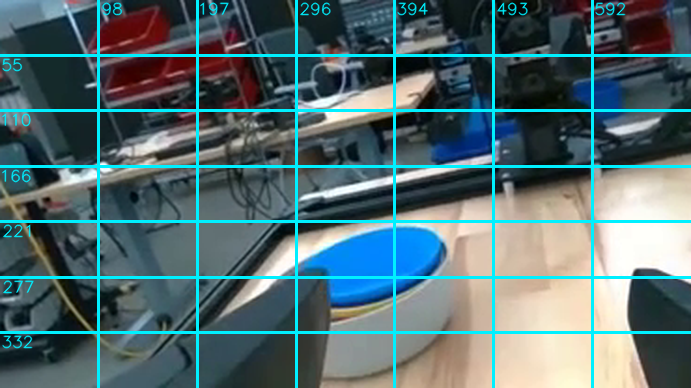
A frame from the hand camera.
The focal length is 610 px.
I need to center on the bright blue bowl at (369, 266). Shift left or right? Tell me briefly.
Left for the bright blue bowl at (369, 266).
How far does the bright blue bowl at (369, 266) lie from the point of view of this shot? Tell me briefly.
0.50 m, roughly.
